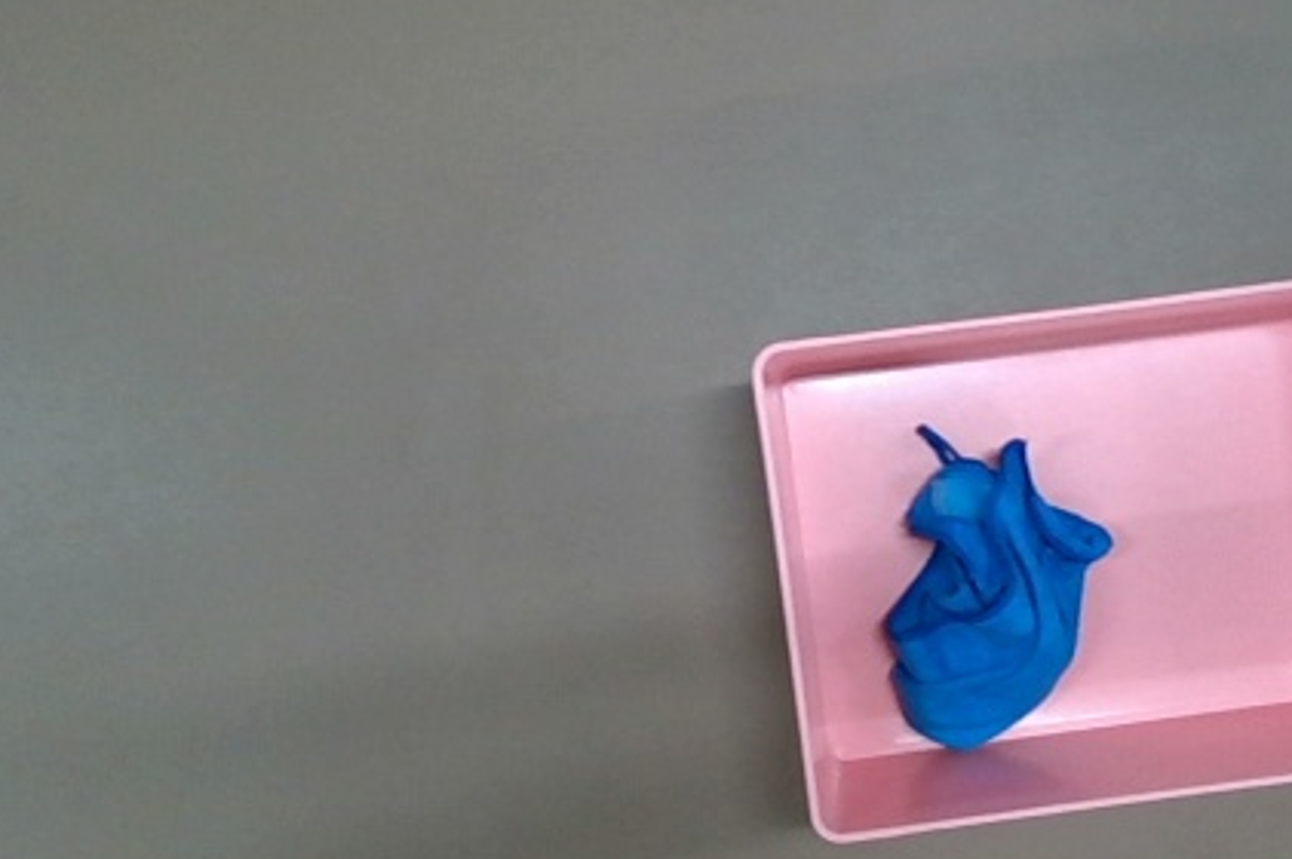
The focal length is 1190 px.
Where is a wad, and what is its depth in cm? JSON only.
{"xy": [989, 602], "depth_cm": 62.3}
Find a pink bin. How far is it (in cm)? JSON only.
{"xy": [793, 633], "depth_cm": 57.9}
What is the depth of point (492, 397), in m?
0.649
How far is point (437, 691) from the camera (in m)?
0.662
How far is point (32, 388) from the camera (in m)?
0.646
